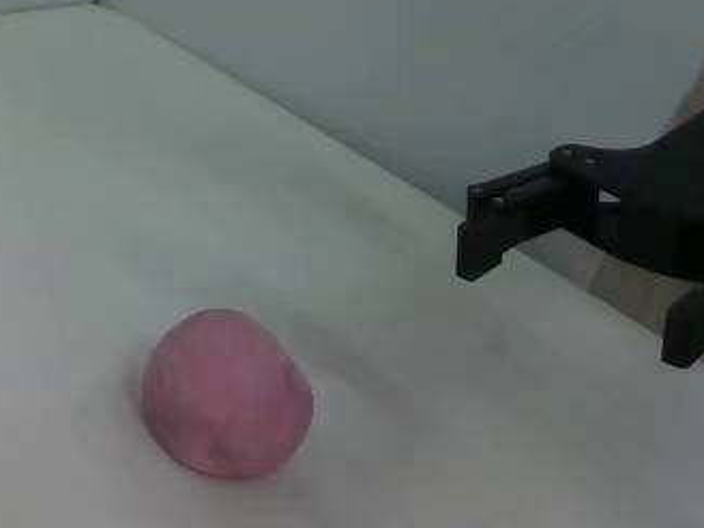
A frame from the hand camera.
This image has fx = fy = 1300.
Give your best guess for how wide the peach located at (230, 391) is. 2.2 in wide.
